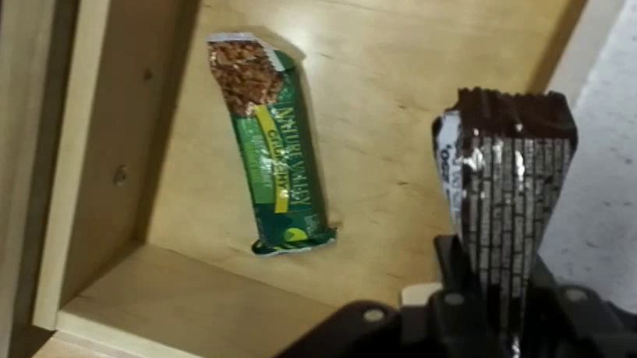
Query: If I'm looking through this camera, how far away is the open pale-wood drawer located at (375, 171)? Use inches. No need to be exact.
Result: 14 inches
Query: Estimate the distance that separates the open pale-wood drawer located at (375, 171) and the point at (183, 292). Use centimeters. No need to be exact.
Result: 14 centimeters
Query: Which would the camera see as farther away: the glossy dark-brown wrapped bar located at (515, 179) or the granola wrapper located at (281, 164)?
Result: The granola wrapper
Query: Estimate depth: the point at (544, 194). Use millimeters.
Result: 129 millimeters
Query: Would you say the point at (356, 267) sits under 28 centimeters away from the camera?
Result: No
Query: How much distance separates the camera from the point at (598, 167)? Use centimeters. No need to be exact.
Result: 18 centimeters
